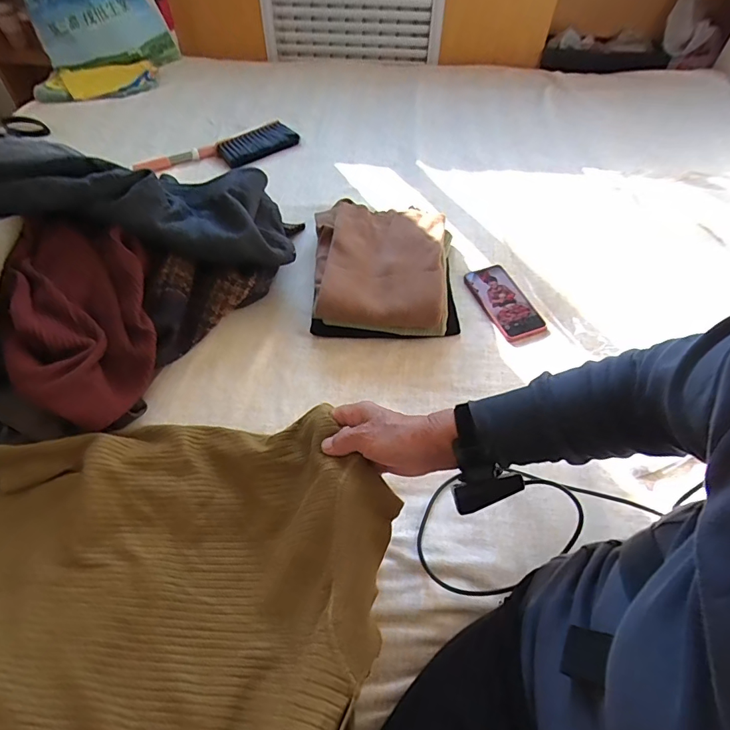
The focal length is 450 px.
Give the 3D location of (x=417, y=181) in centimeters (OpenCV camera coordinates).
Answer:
(12.1, -42.1, 102.5)

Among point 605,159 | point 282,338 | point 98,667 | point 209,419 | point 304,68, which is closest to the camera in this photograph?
point 98,667

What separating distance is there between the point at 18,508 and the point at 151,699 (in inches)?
11.00

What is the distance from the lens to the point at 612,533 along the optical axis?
1.765ft

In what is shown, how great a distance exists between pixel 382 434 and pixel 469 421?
0.085 m

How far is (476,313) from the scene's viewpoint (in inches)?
29.82

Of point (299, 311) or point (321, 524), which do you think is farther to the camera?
point (299, 311)

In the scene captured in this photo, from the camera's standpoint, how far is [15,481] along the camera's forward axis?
1.804 ft

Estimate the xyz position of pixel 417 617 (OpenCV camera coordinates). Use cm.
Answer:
(5.7, 27.7, 49.1)

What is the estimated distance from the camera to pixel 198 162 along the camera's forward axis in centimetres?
101.4

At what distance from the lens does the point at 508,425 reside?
408mm

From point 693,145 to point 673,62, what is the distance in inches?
13.11

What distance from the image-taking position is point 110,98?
1147 mm

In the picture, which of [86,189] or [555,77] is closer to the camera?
[86,189]

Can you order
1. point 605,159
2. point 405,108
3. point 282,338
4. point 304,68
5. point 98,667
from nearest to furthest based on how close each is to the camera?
point 98,667 → point 282,338 → point 605,159 → point 405,108 → point 304,68

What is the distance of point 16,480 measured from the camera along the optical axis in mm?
550

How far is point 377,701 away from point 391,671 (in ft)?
0.098

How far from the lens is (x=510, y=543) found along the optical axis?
1.764 ft

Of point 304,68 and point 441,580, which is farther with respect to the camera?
point 304,68

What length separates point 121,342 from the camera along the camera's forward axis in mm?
604

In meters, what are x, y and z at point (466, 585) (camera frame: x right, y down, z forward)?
(0.114, 0.248, 0.503)

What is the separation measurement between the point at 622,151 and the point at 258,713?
111.9 cm

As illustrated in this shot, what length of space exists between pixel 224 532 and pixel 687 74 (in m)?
1.250
